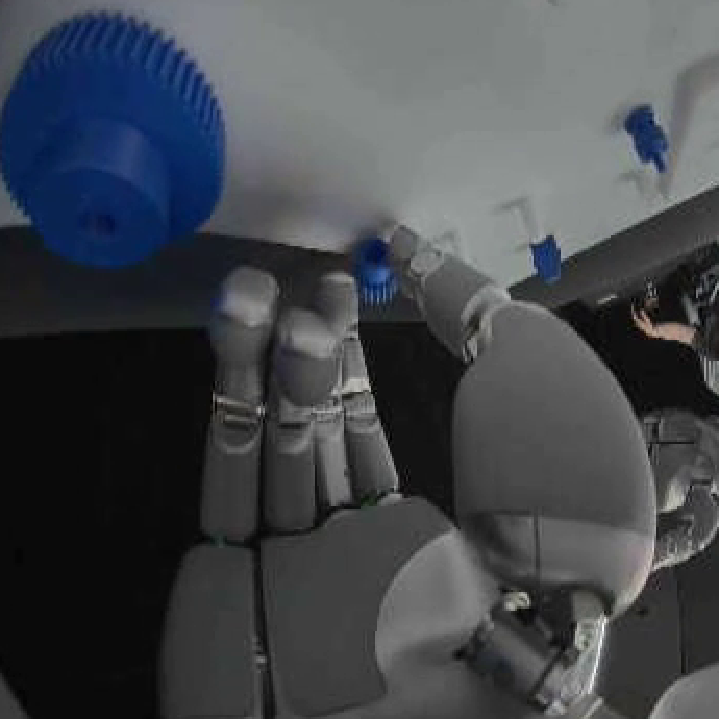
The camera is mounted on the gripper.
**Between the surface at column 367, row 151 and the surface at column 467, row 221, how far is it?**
Roughly 7.4 cm.

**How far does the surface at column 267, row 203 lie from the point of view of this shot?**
Roughly 9.4 cm.

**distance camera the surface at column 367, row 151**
Roughly 8.1 cm.

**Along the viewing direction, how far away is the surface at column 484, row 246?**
Roughly 16.3 cm.

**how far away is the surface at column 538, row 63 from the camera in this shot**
Roughly 5.0 cm.

